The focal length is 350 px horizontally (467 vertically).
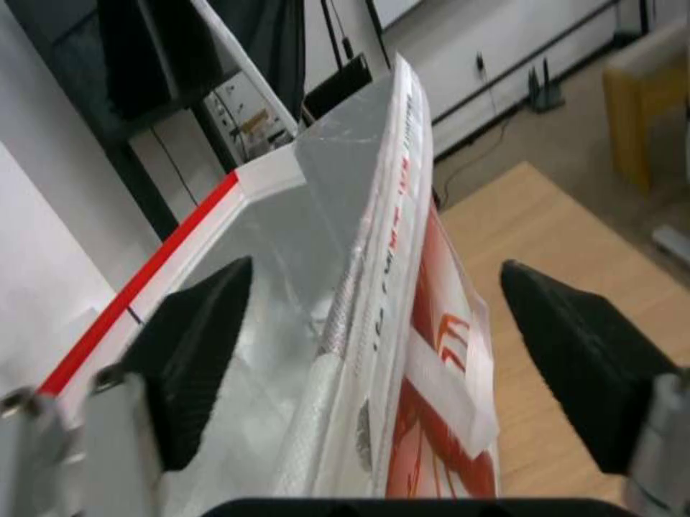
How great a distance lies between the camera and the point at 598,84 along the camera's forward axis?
89.60 inches

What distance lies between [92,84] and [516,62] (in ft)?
8.864

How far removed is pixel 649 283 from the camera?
0.365m

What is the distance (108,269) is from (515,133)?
251.9 cm

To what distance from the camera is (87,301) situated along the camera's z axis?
0.732 m

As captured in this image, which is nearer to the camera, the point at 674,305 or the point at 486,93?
the point at 674,305

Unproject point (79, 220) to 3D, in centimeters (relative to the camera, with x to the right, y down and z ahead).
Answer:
(-54.7, -6.7, 72.3)

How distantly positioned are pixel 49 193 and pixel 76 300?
0.170 m

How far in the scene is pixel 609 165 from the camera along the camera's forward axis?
1697mm

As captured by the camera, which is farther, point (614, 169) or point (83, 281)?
point (614, 169)

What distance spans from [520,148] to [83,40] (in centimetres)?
231.2

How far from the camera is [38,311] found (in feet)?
2.424

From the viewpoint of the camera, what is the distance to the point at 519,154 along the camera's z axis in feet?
7.292

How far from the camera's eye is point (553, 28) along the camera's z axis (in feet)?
8.126

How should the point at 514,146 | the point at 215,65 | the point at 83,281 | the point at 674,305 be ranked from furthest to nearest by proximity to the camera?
1. the point at 514,146
2. the point at 215,65
3. the point at 83,281
4. the point at 674,305

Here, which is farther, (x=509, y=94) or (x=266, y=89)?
(x=509, y=94)

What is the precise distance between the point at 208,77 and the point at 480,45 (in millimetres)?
2210

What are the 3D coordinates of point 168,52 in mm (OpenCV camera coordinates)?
(-443, -403, 885)

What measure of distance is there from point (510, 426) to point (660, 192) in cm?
161.3

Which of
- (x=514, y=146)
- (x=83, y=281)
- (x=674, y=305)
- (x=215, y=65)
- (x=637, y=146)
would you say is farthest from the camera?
(x=514, y=146)

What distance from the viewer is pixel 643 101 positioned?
1303mm

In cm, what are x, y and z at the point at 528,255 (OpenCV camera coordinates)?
(26.5, -0.7, 49.2)

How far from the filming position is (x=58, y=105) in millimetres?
756
